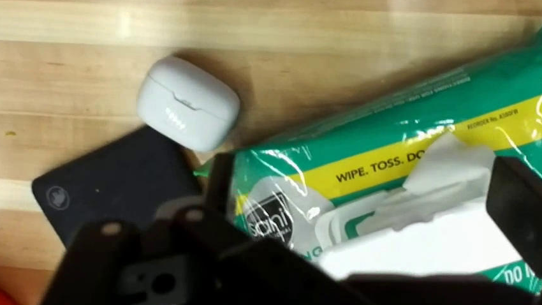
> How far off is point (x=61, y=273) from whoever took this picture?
roughly 0.095 m
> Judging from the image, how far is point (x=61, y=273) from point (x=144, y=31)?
roughly 0.238 m
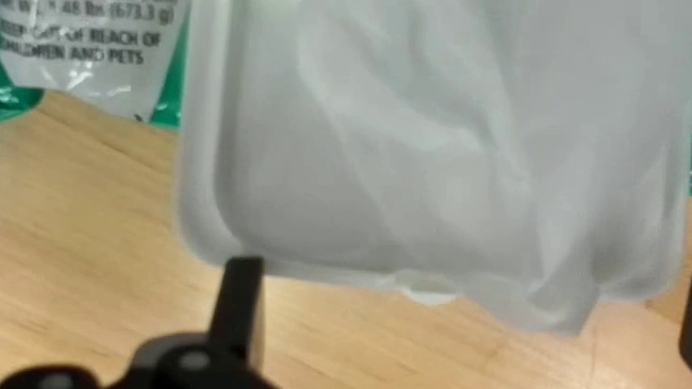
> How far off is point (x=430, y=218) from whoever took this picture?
roughly 0.156 m
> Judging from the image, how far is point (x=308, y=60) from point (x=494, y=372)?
roughly 0.161 m
